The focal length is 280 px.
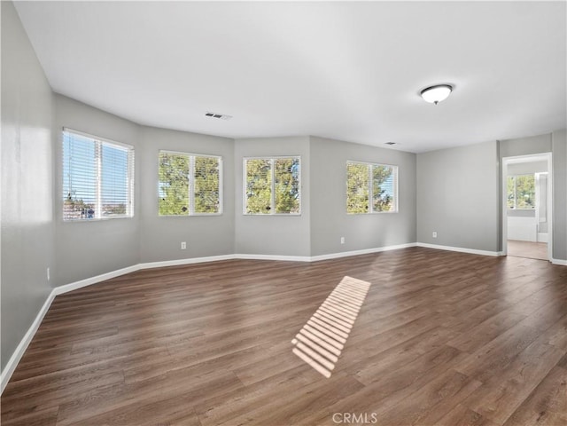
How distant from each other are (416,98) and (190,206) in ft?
14.0

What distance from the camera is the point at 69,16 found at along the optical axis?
2197 mm

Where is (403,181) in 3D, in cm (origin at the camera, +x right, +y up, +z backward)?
(320, 84, -748)

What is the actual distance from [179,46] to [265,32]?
84 centimetres

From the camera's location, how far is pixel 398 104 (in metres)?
4.00

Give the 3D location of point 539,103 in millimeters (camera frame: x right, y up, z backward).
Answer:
(3571, 1523, -3904)

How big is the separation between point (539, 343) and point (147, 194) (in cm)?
553

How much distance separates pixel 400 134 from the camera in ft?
18.7

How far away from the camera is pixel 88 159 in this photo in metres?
4.10

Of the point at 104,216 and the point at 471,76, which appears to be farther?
the point at 104,216

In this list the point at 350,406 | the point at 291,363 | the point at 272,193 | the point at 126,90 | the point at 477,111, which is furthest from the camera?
the point at 272,193

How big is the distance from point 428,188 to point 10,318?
8.10 metres

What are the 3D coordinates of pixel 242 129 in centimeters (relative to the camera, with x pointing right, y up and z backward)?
(-78, 158, -528)

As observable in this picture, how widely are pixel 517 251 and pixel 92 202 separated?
8.95 meters

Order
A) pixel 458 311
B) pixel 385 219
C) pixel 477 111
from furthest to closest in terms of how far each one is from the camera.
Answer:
pixel 385 219
pixel 477 111
pixel 458 311

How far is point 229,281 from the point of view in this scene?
14.0ft

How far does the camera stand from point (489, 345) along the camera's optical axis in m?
2.27

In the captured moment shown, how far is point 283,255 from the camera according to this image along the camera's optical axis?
5898mm

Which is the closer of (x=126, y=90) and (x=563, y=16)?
(x=563, y=16)

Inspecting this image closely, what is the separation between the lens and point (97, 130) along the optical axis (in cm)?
418

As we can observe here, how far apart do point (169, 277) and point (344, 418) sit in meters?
3.69

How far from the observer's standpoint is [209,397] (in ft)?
5.51
